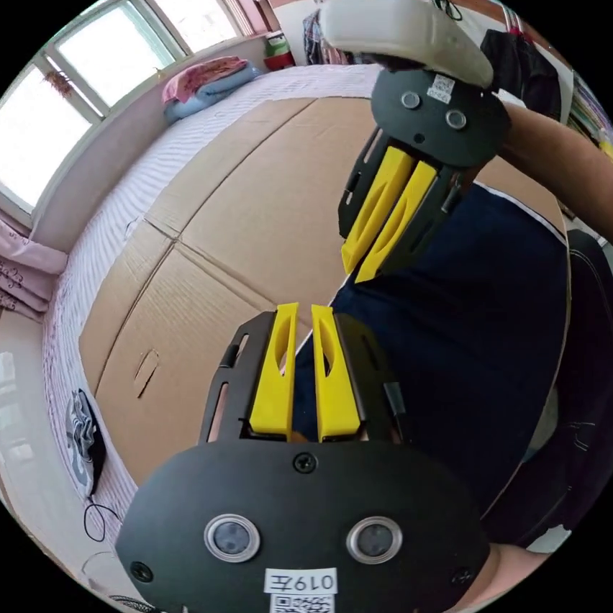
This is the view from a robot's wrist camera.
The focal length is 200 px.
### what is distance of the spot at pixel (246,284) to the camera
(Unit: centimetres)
~51.6 cm

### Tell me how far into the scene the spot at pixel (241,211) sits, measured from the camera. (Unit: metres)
~0.614 m

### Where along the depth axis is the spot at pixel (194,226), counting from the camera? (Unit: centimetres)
~65.8 cm

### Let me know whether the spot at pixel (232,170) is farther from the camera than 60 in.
no

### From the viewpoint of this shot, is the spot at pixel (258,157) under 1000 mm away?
yes

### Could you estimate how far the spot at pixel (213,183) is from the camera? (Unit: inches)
~28.4 in

